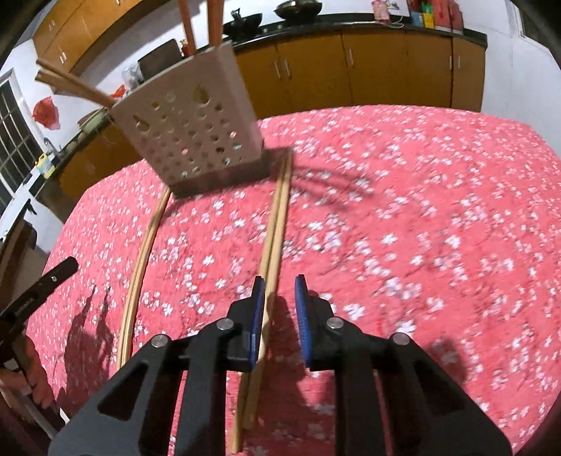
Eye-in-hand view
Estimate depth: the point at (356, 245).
Around 6 in.
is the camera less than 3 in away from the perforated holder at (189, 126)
no
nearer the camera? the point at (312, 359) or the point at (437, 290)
Pretty sure it's the point at (312, 359).
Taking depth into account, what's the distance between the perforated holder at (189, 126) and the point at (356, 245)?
It comes to 7 in.
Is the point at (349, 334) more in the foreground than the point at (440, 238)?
yes
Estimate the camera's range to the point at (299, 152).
9 in, roughly.
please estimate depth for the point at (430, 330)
The point at (430, 330) sits about 4 in away.
